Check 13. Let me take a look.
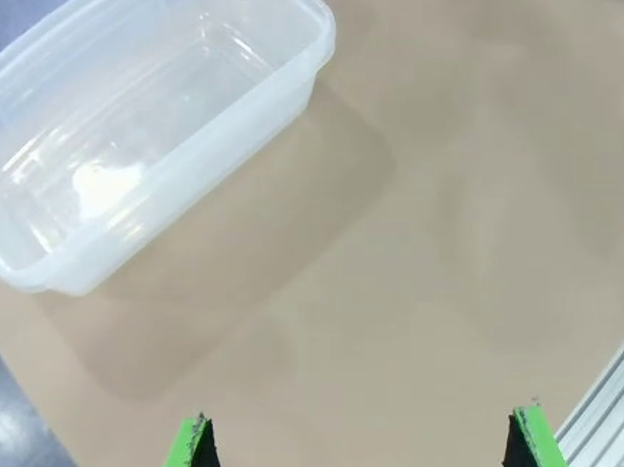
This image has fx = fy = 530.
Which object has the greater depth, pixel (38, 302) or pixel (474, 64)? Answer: pixel (474, 64)
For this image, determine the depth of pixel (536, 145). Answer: 50.4 cm
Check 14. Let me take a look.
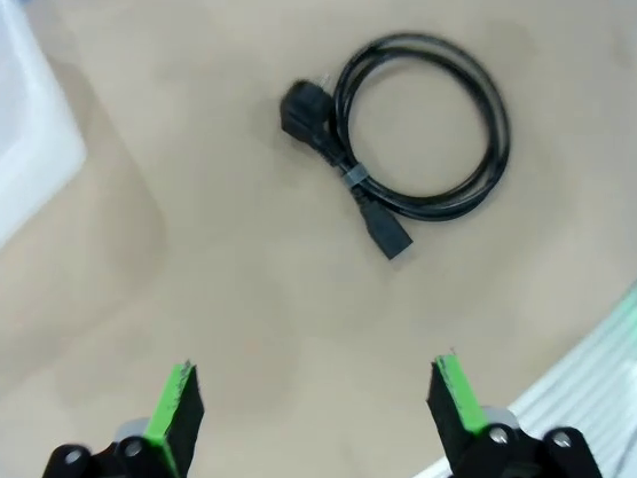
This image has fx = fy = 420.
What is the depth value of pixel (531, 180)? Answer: 33.9 cm
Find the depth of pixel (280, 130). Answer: 32.0 cm
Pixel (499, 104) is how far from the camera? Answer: 33.7 cm
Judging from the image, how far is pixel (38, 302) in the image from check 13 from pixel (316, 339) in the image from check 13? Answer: 25.6 cm
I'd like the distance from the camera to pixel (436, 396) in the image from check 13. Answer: 41.3 cm
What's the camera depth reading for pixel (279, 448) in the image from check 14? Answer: 30.8 cm
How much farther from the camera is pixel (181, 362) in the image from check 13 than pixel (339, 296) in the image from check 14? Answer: 10.1 cm
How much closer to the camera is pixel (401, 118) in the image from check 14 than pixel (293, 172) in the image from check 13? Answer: 15.3 cm
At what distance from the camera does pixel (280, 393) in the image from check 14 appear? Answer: 31.0 cm
